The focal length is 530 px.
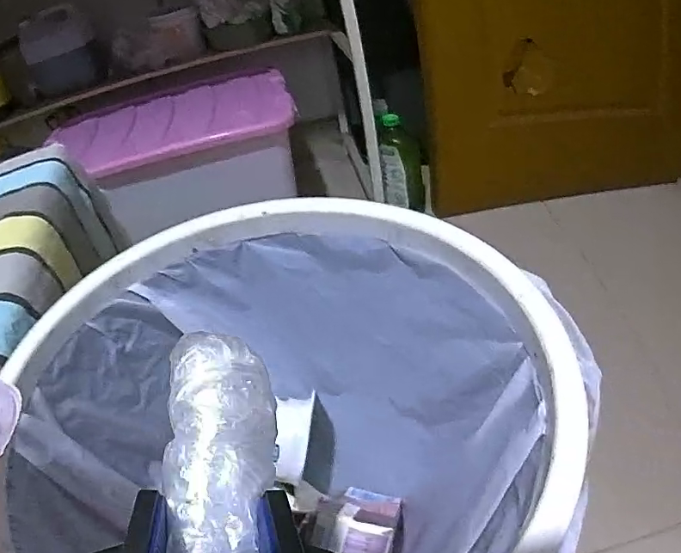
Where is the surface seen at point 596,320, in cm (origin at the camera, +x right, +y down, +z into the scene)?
(48.8, 5.8, 91.7)

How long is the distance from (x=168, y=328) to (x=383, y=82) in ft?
3.068

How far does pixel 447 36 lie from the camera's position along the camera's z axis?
92.0cm

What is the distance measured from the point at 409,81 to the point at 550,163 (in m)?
0.364

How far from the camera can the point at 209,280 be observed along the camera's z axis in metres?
0.285

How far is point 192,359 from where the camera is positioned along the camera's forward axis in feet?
0.431

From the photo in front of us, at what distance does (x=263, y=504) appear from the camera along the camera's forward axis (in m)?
0.106

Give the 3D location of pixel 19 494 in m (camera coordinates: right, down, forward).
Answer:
(-0.129, 0.087, 0.172)

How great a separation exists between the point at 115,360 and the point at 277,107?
2.455 feet

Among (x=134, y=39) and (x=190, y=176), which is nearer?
(x=190, y=176)

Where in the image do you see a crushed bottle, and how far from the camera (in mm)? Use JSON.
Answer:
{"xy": [219, 436], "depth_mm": 117}

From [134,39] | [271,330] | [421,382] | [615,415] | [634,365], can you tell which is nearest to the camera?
[421,382]

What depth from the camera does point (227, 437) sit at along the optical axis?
117 millimetres

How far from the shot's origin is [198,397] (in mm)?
123

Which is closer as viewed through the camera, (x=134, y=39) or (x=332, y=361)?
(x=332, y=361)

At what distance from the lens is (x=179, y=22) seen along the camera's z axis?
104.1 cm

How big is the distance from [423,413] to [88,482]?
6.92 inches

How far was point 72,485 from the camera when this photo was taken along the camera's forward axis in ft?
0.691
